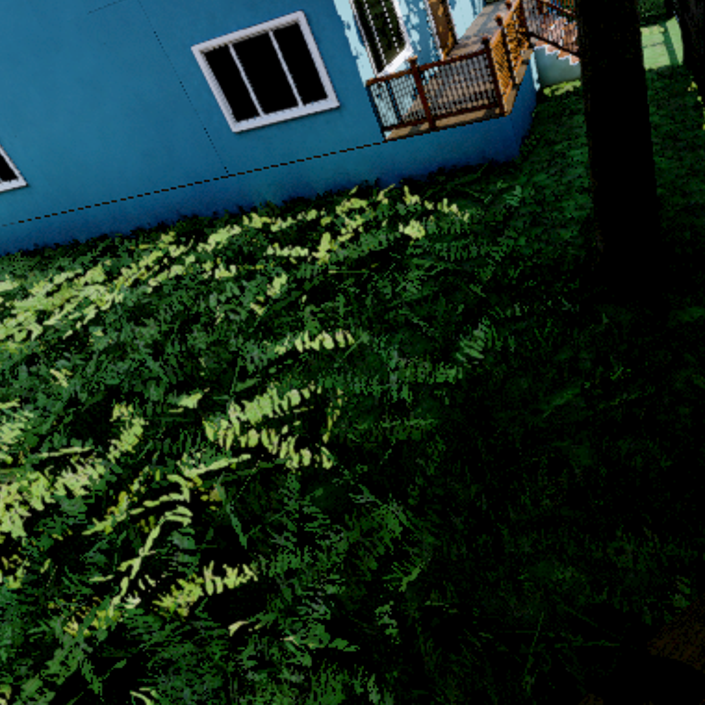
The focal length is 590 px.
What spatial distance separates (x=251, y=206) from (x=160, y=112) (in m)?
2.11

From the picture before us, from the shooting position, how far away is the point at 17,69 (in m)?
10.4

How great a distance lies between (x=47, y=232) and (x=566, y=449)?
12125mm

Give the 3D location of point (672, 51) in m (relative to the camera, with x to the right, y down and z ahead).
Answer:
(6.06, -5.70, 9.98)

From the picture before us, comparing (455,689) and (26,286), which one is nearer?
(455,689)

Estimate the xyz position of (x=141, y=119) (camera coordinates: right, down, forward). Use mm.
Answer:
(-3535, -4013, 10212)

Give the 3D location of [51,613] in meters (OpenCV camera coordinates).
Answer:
(-2.25, 1.94, 5.15)

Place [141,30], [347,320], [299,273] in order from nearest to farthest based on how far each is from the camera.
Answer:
[347,320] → [299,273] → [141,30]

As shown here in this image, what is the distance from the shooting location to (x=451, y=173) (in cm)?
886

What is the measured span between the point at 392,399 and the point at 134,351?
386cm

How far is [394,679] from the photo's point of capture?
3.76 m

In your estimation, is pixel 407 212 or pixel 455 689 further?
pixel 407 212

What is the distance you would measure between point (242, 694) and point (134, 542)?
1.69m

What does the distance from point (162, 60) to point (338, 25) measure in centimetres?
309

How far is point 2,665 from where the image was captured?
15.8 ft

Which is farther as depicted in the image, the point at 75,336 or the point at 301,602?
the point at 75,336

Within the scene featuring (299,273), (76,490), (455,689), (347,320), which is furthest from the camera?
(299,273)

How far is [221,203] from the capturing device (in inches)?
428

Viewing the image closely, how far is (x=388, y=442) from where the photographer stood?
16.5ft

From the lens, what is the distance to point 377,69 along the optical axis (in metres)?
8.91

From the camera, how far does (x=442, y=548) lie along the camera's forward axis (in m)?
4.14

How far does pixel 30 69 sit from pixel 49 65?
1.38 feet

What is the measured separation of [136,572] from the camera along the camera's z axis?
17.0ft
